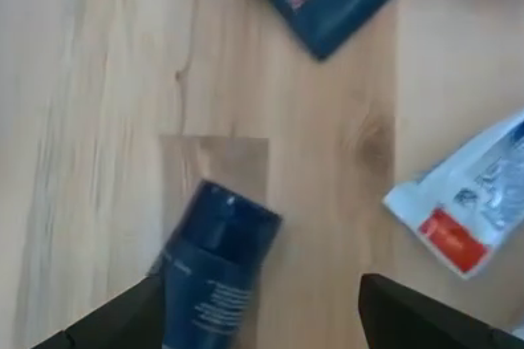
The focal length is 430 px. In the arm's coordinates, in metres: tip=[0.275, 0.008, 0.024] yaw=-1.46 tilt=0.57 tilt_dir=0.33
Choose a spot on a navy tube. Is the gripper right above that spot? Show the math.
Navy tube: pixel (206, 316)
Where the gripper would land: (274, 290)
Offset right in the picture: about -0.019 m
Offset up in the picture: about -0.008 m
Picture right, in the arm's axes = (cos(yaw), sin(yaw)) = (cos(-1.46), sin(-1.46)) = (0.111, -0.994)
Picture up, in the arm's axes = (-sin(yaw), cos(yaw)) = (0.994, 0.111)
Move = offset right * picture right + offset up * picture up = -0.019 * (0.111, -0.994) + (-0.008) * (0.994, 0.111) = (-0.010, 0.018) m
Target = tip + move = (0.275, 0.008) + (-0.010, 0.018) = (0.265, 0.026) m
Distance to move = sqrt((-0.010)^2 + 0.018^2) = 0.021 m
Lined up (within 0.02 m)? 0.021 >= 0.02, so no
